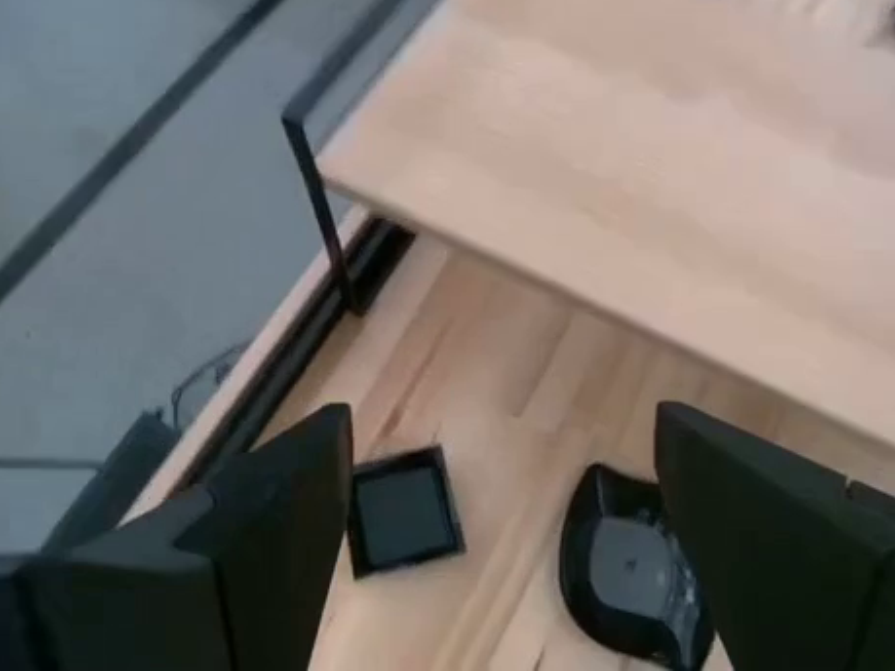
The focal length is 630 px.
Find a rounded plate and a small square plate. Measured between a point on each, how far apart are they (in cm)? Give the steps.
Rounded plate: at (632, 562), depth ≈ 33.1 cm
Small square plate: at (402, 510), depth ≈ 36.5 cm
Offset across the image ≈ 12.5 cm
Depth offset = 36.5 - 33.1 = 3.4 cm
Total distance = √(offset across the image² + depth offset²) = √(12.5² + 3.4²) = 13.0 cm
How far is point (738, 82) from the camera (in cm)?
30.2
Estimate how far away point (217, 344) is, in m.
1.361
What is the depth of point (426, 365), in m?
0.403
